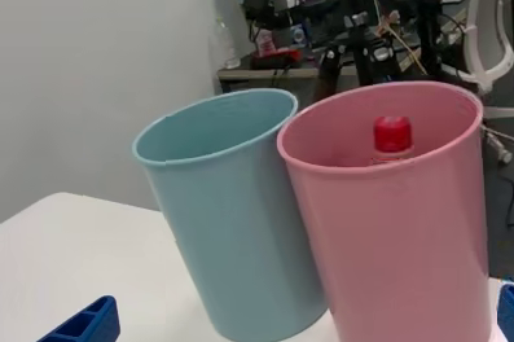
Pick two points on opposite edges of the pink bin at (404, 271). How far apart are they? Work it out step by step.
Actual span ≈ 14.0 cm
Opposite edges: (310, 237), (485, 229)
Span in the image = √((485 - 310)² + (237 - 229)²) = 175 px
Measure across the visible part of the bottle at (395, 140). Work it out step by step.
Actual span ≈ 2.9 cm
Opposite edges: (374, 140), (411, 140)
Span in the image = 411 - 374 = 37 px
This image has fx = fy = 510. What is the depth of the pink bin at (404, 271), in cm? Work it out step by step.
Distance from the camera = focal length · actual span / span in the image = 510 · 14.0 / 175 = 40.8 cm
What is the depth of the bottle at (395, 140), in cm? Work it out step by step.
Distance from the camera = focal length · actual span / span in the image = 510 · 2.9 / 37 = 40.0 cm
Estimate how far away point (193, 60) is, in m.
1.966
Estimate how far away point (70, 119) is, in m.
1.578
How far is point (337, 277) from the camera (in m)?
0.415
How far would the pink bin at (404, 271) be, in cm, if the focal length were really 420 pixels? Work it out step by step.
Distance from the camera = focal length · actual span / span in the image = 420 · 14.0 / 175 = 33.6 cm
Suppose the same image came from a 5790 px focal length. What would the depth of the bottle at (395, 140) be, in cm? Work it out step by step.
Distance from the camera = focal length · actual span / span in the image = 5790 · 2.9 / 37 = 453.8 cm
